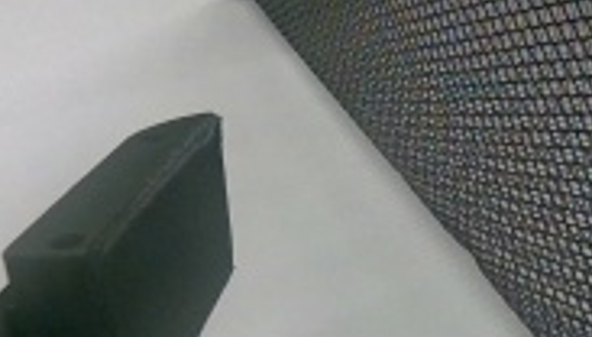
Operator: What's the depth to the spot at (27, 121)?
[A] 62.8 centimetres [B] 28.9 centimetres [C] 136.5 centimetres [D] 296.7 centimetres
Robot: B
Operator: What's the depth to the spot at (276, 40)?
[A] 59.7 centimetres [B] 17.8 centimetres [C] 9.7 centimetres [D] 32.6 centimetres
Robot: D
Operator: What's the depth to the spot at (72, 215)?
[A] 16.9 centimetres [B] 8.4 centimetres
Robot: B
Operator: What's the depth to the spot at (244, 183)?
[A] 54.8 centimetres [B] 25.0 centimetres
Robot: B
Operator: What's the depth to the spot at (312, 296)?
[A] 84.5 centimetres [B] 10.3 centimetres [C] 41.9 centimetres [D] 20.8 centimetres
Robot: D
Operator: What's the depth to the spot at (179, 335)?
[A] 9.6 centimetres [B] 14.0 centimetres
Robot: A
